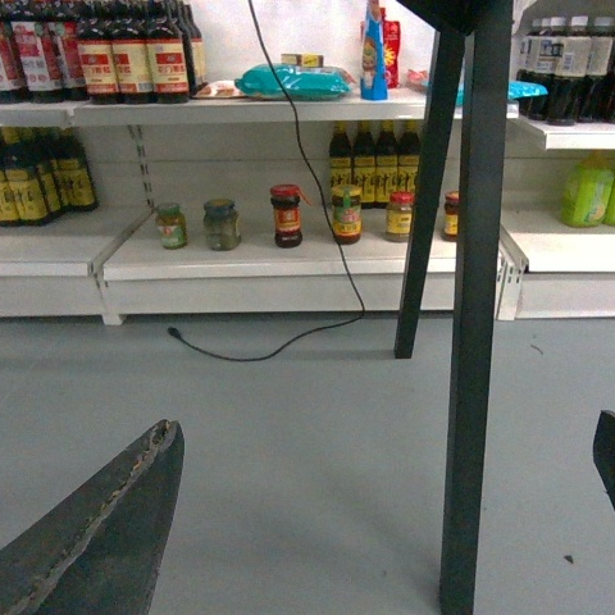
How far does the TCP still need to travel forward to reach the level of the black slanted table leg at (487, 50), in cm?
Roughly 40.0cm
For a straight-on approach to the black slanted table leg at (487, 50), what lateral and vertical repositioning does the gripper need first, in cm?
Right: 10.4cm / up: 4.8cm
